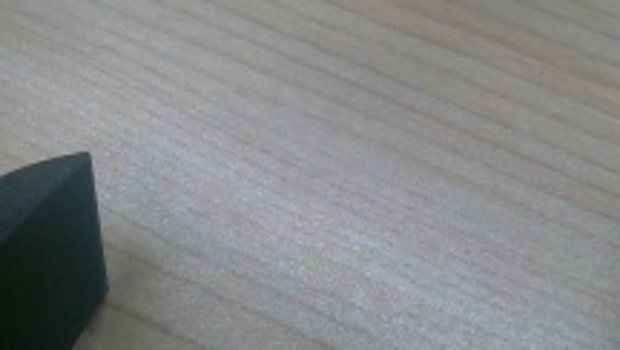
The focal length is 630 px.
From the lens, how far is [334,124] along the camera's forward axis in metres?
0.115

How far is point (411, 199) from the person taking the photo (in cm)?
10.8

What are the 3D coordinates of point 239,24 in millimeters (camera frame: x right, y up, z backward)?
(-14, 30, -124)

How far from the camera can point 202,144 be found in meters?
0.115

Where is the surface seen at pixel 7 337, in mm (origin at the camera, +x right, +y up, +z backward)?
(-31, -16, -66)

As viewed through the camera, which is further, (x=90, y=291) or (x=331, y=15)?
(x=331, y=15)

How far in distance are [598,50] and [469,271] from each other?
5.2 centimetres

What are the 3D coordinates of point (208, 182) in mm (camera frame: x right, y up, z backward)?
(-18, -1, -112)

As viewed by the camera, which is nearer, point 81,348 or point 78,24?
point 81,348

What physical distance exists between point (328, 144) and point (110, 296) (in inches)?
1.75

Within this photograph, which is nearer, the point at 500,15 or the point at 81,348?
the point at 81,348

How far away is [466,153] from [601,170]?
0.079 ft

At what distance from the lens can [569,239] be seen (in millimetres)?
104

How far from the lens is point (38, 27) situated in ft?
0.417

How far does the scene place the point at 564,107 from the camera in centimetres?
11.4

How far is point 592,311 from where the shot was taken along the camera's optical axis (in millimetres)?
99

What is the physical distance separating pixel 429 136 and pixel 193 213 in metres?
0.044

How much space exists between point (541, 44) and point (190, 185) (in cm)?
7.2

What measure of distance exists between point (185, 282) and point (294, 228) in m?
0.020

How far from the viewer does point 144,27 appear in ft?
0.412

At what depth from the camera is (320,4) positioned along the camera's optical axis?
125 millimetres
